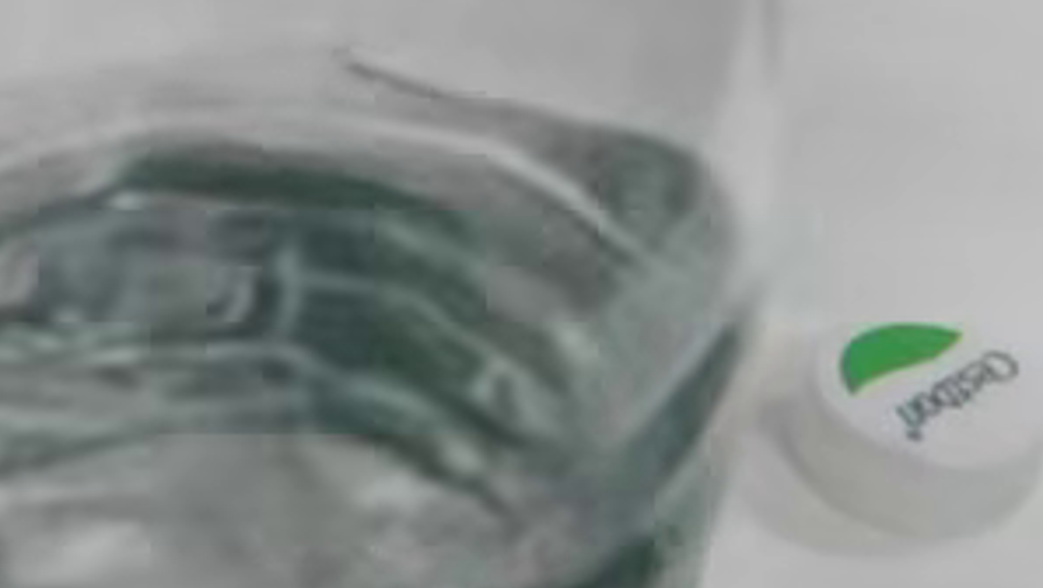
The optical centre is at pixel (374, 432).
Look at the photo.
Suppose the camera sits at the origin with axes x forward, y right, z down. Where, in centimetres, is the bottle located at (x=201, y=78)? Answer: (30.1, -3.0, -6.2)
